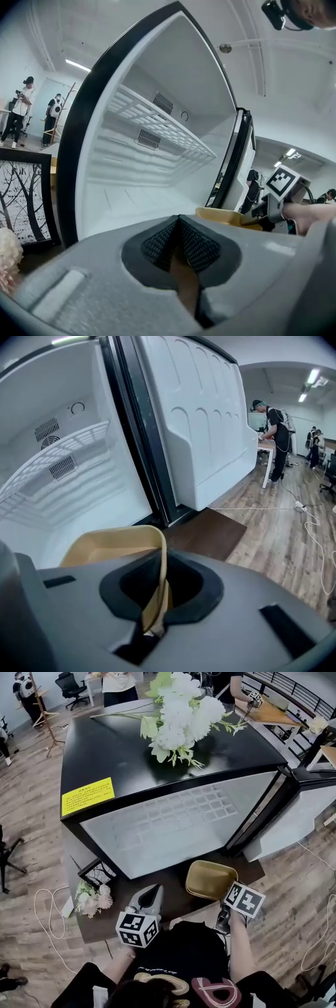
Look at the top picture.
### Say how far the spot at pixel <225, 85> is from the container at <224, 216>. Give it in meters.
The spot at pixel <225, 85> and the container at <224, 216> sit about 0.390 m from each other.

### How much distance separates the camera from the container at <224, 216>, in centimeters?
The range from the camera to the container at <224, 216> is 24.4 cm.

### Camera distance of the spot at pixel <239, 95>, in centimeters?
From the viewpoint of this photo, the spot at pixel <239, 95> is 201.9 cm away.

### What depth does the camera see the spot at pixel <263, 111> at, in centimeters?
From where the picture was taken, the spot at pixel <263, 111> is about 160.7 cm away.

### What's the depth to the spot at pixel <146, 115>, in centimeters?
From the viewpoint of this photo, the spot at pixel <146, 115> is 18.0 cm away.

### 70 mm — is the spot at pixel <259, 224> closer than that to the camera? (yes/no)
no

